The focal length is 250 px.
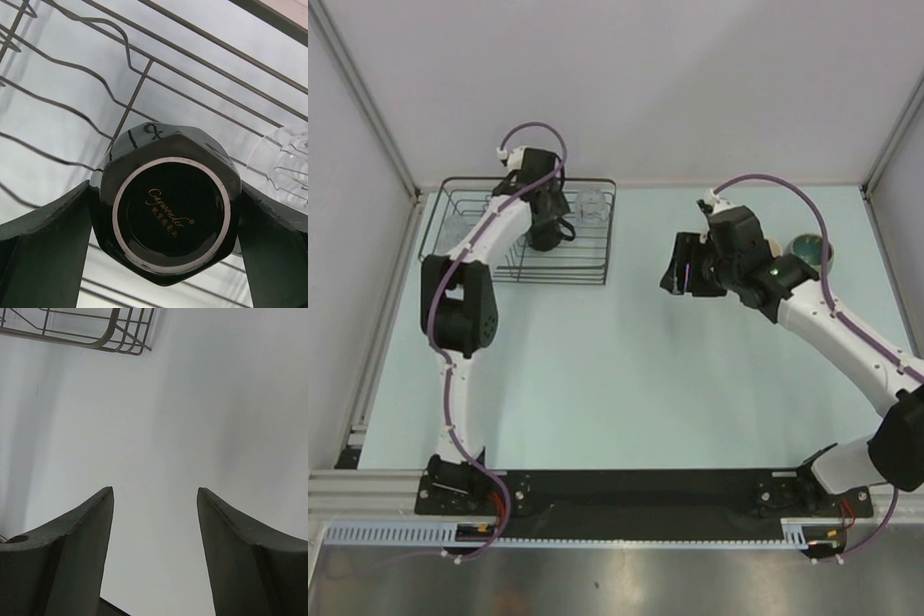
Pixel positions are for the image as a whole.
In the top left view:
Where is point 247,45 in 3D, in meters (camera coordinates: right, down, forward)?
(0.089, -0.103, 0.232)

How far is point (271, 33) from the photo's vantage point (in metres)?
0.232

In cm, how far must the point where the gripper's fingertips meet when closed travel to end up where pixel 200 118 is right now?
10.8

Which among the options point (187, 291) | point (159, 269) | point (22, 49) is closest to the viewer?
point (159, 269)

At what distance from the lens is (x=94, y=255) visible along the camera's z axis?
0.790 ft

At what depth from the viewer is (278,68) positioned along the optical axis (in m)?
0.235

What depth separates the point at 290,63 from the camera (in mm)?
236

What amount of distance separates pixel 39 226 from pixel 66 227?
0.070ft

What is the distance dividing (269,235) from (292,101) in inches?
7.54

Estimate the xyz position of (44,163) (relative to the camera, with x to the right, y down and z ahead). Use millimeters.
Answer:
(-98, 9, 231)

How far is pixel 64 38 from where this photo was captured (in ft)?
0.732

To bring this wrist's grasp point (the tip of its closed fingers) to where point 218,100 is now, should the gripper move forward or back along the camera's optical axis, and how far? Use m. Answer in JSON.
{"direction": "forward", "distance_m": 0.086}

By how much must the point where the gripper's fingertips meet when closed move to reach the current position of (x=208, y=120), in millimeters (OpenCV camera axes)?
(45, -50, 86)

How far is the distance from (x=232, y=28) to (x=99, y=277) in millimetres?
268

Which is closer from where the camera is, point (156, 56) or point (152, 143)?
point (152, 143)

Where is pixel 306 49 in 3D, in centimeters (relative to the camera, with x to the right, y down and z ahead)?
(14.9, -10.3, 23.5)

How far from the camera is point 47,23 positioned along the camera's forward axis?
0.221 metres

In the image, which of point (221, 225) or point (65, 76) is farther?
point (65, 76)

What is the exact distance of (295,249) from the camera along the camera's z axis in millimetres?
73

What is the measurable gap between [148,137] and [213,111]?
0.138 m

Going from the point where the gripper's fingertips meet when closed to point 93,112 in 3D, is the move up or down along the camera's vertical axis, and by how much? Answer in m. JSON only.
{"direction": "up", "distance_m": 0.056}

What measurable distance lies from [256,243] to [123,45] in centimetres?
19.5

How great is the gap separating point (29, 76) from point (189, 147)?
185 millimetres

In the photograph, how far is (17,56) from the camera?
0.222 m

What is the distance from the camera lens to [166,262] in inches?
4.01

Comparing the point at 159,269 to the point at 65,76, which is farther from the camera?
the point at 65,76

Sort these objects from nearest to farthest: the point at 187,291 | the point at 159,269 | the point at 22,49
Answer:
the point at 159,269, the point at 22,49, the point at 187,291
